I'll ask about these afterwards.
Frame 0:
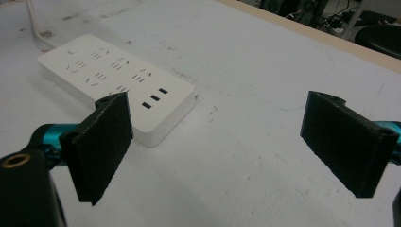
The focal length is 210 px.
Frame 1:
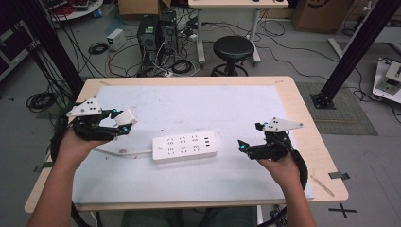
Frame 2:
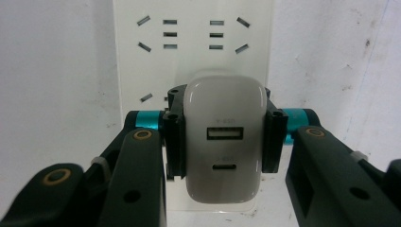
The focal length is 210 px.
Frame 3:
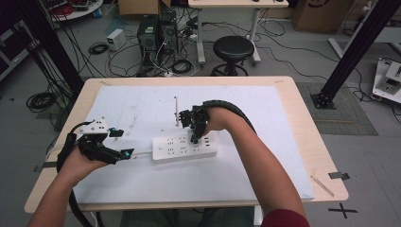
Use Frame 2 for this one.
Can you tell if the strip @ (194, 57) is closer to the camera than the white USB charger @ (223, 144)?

no

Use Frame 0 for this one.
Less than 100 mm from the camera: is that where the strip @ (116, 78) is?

no

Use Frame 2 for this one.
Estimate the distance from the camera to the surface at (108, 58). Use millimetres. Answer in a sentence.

I'd estimate 144 mm.

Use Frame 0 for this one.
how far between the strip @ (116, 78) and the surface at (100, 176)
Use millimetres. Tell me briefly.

About 207 mm, straight-line.

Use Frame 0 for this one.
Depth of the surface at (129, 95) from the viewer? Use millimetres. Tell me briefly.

Around 240 mm.

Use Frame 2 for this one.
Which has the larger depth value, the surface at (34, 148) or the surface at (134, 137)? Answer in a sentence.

The more distant is the surface at (34, 148).

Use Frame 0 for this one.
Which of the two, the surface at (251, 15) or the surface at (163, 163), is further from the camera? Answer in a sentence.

The surface at (251, 15) is more distant.

